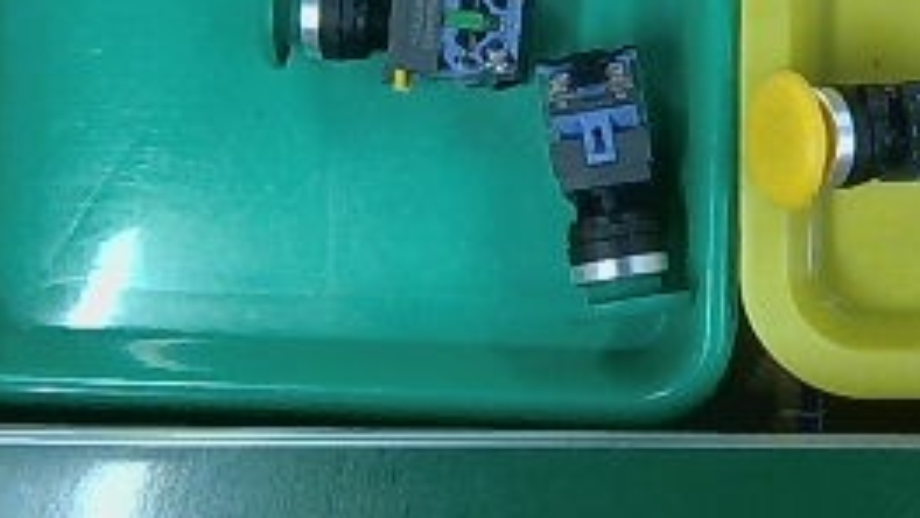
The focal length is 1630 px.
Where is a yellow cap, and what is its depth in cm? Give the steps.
Pixel: (788, 120)
Edge pixels: (790, 71), (790, 208)
Apparent size = 208 - 71 = 137 px
True size: about 3.8 cm
Depth = focal length * true size / apparent size = 1630 * 3.8 / 137 = 45.2 cm
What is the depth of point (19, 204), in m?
0.504
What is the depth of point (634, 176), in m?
0.463
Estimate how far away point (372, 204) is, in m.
0.504
